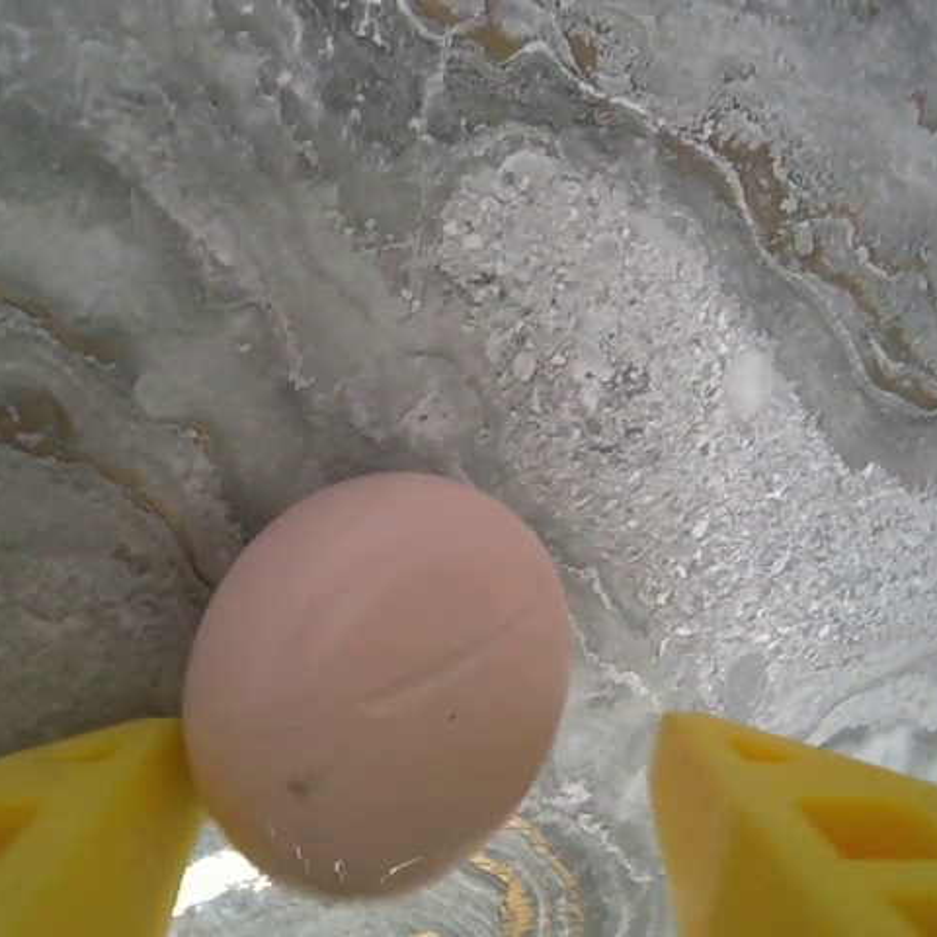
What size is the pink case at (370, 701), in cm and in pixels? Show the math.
Actual size ≈ 4.5 cm
Edge pixels: (311, 891), (440, 478)
Size in pixels = √((440 - 311)² + (891 - 478)²) = 433 px
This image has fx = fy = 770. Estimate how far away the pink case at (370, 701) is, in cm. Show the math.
Depth = focal length · actual size / size in pixels = 770 · 4.5 / 433 = 8.0 cm
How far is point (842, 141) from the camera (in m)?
0.139
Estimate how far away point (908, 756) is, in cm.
16.7
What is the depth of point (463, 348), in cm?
10.6
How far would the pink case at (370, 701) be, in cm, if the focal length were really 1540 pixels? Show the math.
Depth = focal length · actual size / size in pixels = 1540 · 4.5 / 433 = 16.0 cm
